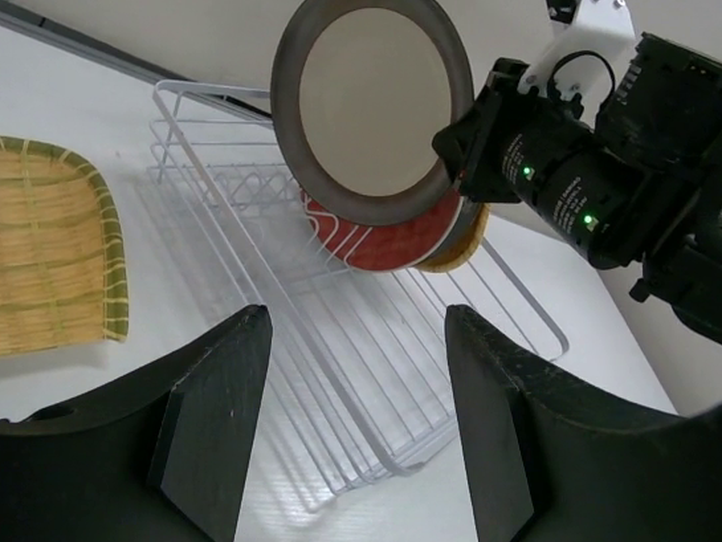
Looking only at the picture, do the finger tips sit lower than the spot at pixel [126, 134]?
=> Yes.
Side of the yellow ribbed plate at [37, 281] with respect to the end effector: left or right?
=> Left.
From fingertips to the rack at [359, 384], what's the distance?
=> Approximately 38 cm.
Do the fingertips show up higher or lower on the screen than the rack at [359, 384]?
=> Higher.
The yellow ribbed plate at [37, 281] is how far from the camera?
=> Approximately 39 cm.
